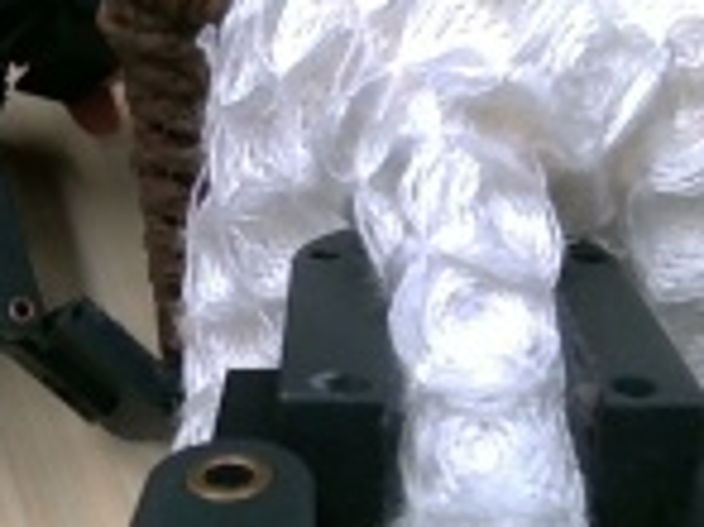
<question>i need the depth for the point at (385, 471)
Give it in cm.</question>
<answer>about 7.8 cm</answer>
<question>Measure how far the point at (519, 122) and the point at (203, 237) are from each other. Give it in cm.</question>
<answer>about 4.3 cm</answer>
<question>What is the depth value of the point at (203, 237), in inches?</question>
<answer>about 4.8 in</answer>
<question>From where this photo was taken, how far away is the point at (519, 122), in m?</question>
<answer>about 0.096 m</answer>
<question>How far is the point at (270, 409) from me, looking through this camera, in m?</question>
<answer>about 0.085 m</answer>
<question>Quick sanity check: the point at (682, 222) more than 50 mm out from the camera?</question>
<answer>yes</answer>
